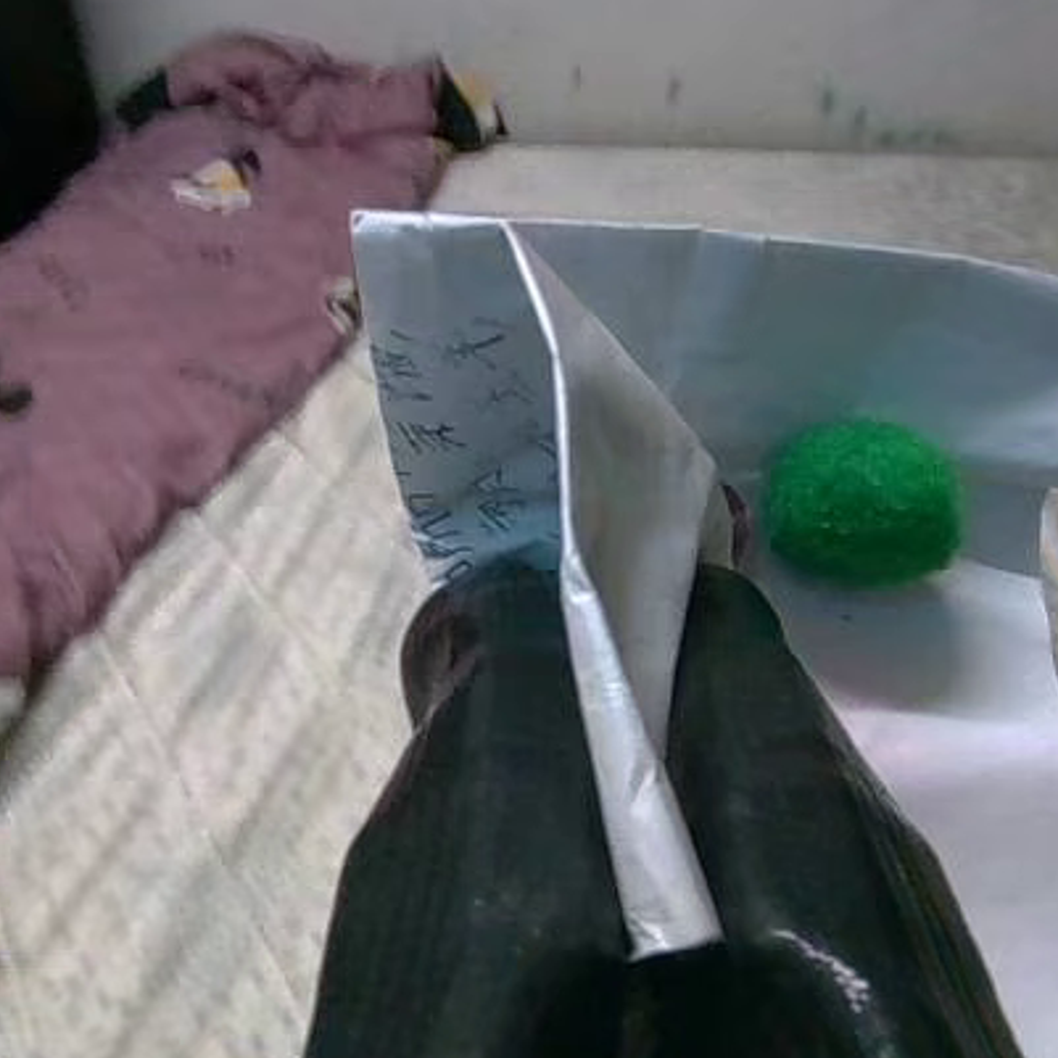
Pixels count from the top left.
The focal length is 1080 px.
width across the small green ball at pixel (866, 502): 2.1 centimetres.
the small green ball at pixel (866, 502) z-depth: 11.0 centimetres.
